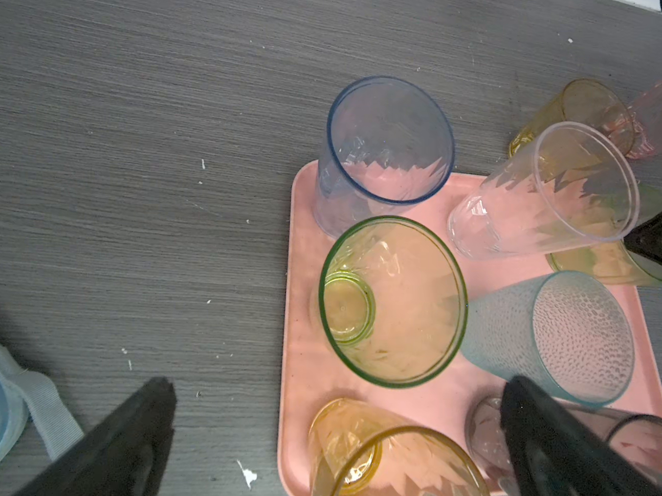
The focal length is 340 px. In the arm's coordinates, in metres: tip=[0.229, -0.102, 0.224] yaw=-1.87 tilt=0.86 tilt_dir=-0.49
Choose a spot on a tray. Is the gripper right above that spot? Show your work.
Tray: pixel (317, 378)
Going straight down, the gripper lands at: (277, 364)
Gap right in the picture ≈ 0.034 m
Gap up in the picture ≈ -0.012 m
Picture right, in the arm's axes = (cos(yaw), sin(yaw)) = (cos(-1.87), sin(-1.87)) = (-0.295, -0.956)
Picture up, in the arm's axes = (-sin(yaw), cos(yaw)) = (0.956, -0.295)
Move = gap right × picture right + gap up × picture up = 0.034 × (-0.295, -0.956) + (-0.012) × (0.956, -0.295) = (-0.022, -0.029) m
Goal = tip + move = (0.229, -0.102) + (-0.022, -0.029) = (0.207, -0.131) m
Distance to move = √((-0.022)² + (-0.029)²) = 0.036 m
Lined up (within 0.02 m)? 0.036 ≥ 0.02, so no
